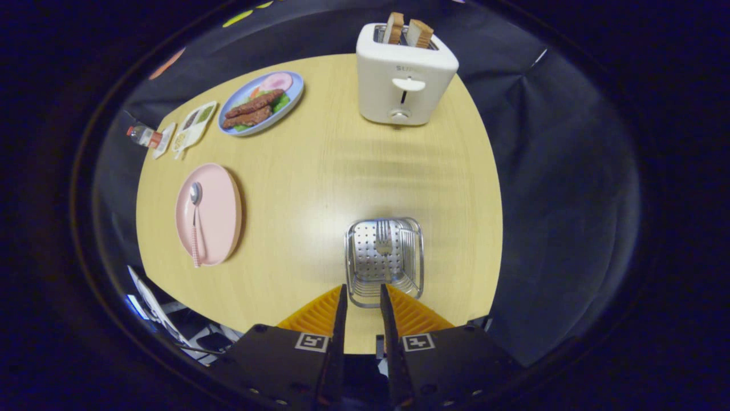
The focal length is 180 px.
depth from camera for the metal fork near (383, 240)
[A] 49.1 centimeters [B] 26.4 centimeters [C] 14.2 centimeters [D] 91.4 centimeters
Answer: B
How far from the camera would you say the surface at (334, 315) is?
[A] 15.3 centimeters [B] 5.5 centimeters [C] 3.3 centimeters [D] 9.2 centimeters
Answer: D
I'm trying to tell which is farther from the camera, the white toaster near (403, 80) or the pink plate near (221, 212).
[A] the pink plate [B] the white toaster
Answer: A
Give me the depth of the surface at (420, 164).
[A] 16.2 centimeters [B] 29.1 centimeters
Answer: B
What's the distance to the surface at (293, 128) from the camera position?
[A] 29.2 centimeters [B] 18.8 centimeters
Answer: A
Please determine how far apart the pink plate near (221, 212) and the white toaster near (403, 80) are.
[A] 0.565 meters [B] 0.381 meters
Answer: B
